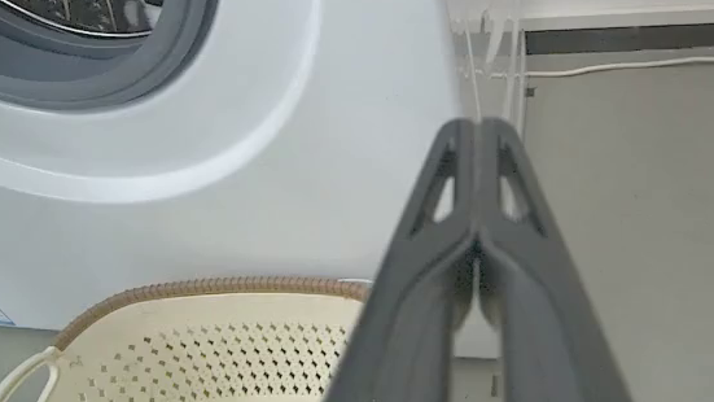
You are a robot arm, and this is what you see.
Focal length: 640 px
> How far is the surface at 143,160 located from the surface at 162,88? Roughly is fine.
8 cm.
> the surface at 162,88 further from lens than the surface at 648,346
No.
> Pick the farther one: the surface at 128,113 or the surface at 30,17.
The surface at 30,17.
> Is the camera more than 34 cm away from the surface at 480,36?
Yes.
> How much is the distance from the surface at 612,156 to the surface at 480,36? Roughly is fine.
39 cm.
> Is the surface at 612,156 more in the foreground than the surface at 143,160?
No.
